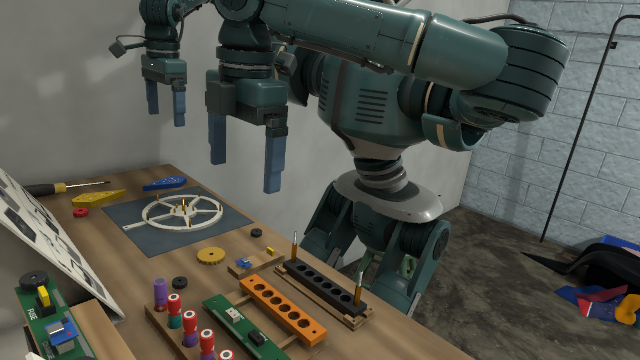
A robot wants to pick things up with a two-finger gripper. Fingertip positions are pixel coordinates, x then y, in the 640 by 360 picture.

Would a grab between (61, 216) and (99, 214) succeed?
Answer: Yes

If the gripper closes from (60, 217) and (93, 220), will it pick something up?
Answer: No

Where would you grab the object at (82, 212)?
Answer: [[67, 214], [94, 216]]

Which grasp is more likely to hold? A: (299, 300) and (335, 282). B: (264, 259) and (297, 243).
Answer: A

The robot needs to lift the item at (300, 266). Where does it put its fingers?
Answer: [[354, 280], [373, 292]]

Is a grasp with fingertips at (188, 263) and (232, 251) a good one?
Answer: Yes

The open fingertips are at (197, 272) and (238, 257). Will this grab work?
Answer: No

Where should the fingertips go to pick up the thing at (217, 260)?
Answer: [[190, 258], [231, 256]]

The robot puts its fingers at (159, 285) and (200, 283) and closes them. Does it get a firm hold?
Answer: Yes

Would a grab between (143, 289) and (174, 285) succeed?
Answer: No

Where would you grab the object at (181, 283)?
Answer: [[165, 287], [195, 283]]

